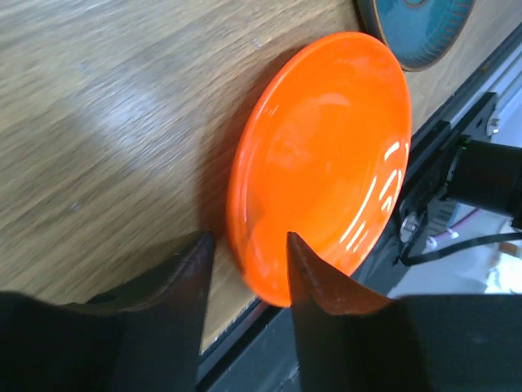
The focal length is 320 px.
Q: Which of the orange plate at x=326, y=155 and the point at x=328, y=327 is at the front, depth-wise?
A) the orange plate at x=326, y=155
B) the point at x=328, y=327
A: B
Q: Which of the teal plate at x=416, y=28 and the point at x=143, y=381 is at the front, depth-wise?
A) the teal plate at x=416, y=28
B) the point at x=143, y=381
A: B
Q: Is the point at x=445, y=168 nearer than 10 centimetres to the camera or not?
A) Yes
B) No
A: B
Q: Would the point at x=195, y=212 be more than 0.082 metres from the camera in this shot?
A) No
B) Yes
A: B
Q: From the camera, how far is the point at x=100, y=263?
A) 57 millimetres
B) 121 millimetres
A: B
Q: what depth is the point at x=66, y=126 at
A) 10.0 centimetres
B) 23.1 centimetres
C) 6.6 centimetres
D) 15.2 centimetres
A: A
